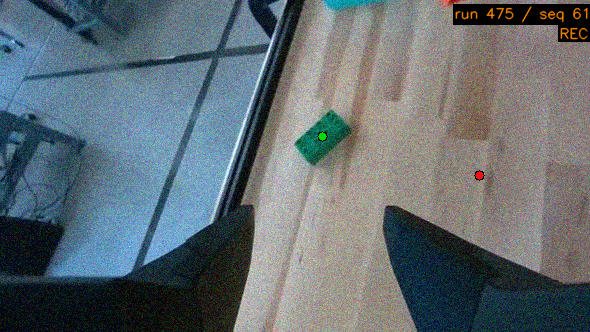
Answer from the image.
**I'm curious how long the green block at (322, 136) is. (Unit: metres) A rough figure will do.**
roughly 0.06 m

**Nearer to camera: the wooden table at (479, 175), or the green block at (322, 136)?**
the wooden table

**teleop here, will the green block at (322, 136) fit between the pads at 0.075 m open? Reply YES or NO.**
YES

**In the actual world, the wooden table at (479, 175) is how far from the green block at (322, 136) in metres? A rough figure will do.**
roughly 0.17 m

